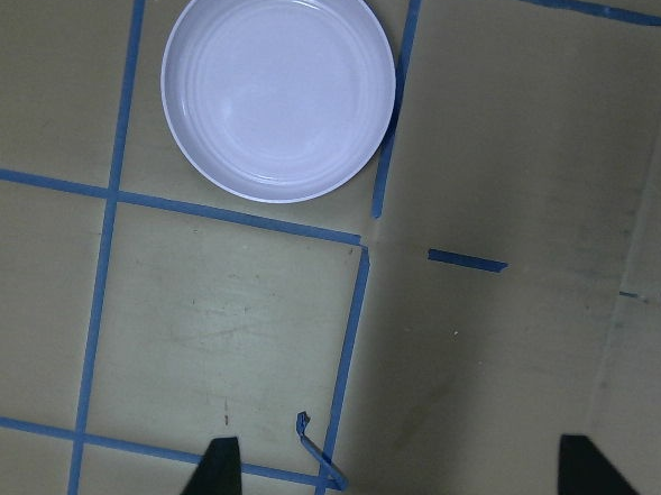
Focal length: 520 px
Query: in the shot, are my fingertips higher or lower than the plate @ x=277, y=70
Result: Lower
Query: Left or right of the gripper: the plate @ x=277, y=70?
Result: Left
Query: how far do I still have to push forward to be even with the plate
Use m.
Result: 0.321 m
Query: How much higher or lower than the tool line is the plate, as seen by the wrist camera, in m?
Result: 0.188 m up
